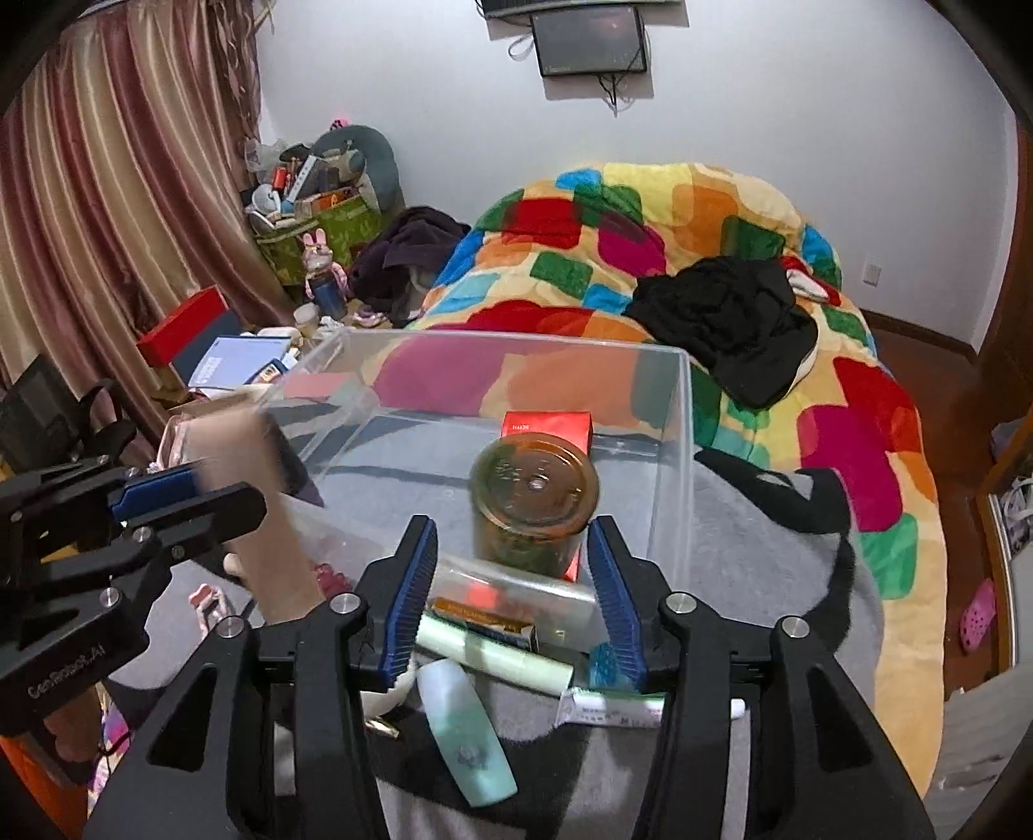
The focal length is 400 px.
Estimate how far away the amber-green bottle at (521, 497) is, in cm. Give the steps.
Real span ≈ 3.8 cm
Edge pixels: (468, 484), (591, 516)
Span in the image = √((591 - 468)² + (516 - 484)²) = 127 px
Distance = focal length · real span / span in the image = 400 · 3.8 / 127 = 12.0 cm
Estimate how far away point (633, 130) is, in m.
1.152
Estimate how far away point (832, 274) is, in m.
0.593
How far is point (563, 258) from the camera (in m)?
0.655
